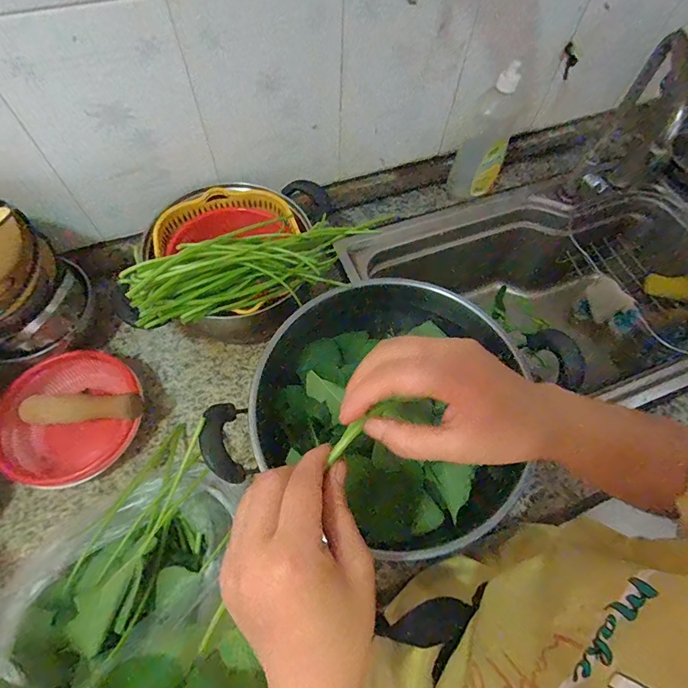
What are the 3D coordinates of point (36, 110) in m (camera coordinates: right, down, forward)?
(-0.360, -0.274, 0.483)

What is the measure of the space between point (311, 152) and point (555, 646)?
2.213ft

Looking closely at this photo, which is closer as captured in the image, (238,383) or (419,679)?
(419,679)

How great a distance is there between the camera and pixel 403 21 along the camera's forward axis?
557 mm

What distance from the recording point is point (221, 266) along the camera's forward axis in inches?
19.83

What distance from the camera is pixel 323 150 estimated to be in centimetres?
68.1

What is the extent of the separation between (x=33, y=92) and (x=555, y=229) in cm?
88.2

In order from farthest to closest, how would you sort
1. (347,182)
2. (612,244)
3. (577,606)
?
(612,244) → (347,182) → (577,606)

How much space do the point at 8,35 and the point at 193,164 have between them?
8.93 inches

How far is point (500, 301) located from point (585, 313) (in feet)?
0.754

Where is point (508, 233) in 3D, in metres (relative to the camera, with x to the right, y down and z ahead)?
(0.364, -0.243, 0.909)

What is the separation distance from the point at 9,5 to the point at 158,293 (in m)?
0.305

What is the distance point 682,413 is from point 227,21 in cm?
82.4

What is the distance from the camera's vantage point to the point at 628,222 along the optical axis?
86.1cm

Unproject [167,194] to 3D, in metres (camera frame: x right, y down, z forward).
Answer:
(-0.270, -0.229, 0.628)

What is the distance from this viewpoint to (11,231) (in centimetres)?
48.7

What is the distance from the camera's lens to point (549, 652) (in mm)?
253

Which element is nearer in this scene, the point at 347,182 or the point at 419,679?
the point at 419,679

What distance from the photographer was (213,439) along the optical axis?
1.423 feet

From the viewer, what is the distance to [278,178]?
68.1 centimetres

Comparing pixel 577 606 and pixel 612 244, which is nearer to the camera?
pixel 577 606

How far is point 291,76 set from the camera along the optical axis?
55.8 cm

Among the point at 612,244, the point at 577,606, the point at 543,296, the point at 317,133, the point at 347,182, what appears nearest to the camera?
the point at 577,606
